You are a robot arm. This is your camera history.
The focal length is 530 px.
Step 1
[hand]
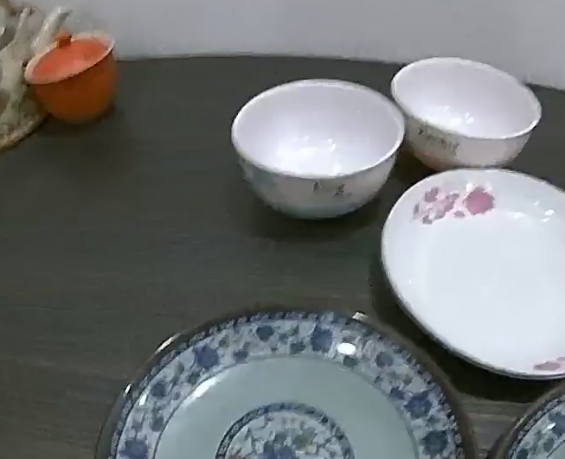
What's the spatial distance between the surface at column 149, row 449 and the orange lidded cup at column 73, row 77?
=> They're about 35.0 centimeters apart.
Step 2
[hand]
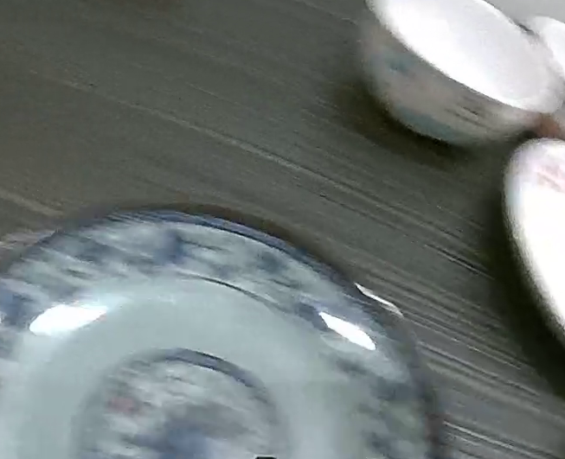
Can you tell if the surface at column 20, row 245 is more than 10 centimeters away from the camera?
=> yes
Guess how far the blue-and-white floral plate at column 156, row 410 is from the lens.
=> I'd say 19.2 centimeters.
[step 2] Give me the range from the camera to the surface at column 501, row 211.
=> Estimated at 32.9 centimeters.
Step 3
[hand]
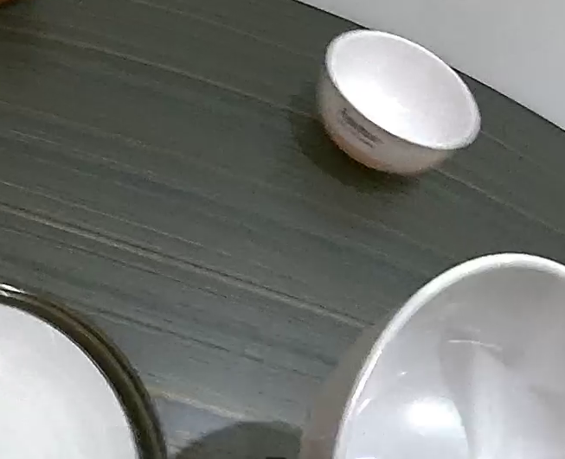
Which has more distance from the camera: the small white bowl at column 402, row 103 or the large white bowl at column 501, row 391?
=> I'd go with the small white bowl.
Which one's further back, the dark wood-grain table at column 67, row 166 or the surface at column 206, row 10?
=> Farther: the surface at column 206, row 10
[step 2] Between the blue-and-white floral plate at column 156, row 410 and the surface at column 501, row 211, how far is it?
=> Around 24.9 centimeters, point to point.
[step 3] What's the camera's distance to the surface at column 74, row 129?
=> 31.9 centimeters, roughly.
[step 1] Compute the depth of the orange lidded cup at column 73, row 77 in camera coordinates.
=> Approximately 45.9 centimeters.
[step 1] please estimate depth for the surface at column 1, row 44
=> 45.8 centimeters from the camera.
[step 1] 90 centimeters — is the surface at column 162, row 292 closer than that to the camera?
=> yes
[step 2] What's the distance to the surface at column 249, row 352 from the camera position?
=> The depth is 21.2 centimeters.
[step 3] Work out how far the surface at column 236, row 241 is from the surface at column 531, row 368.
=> About 19.1 centimeters.
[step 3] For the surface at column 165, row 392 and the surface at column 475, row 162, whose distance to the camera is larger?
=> The surface at column 475, row 162 is further.
